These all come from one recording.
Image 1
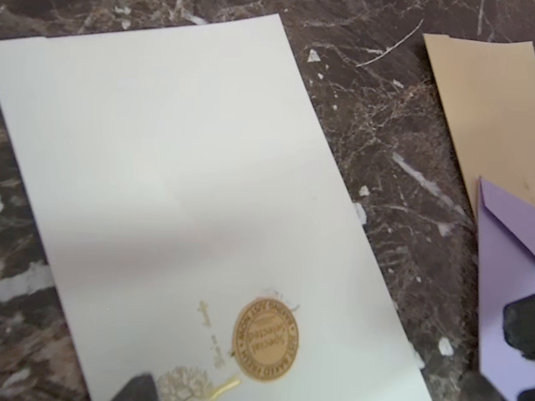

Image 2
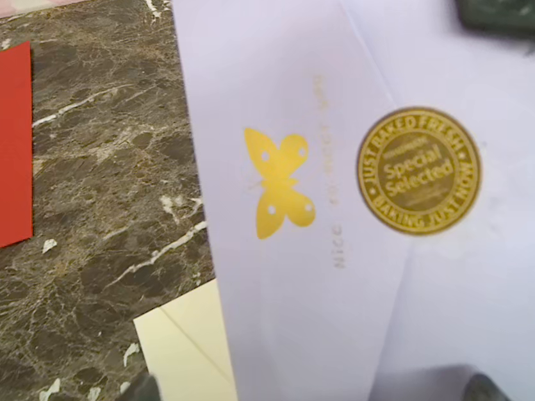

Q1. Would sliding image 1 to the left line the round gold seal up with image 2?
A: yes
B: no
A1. B

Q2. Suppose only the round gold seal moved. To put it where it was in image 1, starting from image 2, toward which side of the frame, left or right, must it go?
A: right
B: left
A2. B

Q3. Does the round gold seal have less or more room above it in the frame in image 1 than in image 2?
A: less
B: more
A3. B

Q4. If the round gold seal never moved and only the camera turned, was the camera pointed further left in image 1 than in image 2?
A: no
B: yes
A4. A

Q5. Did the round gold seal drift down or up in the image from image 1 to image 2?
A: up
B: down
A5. A

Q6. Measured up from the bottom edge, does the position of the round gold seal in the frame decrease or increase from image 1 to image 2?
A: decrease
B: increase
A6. B

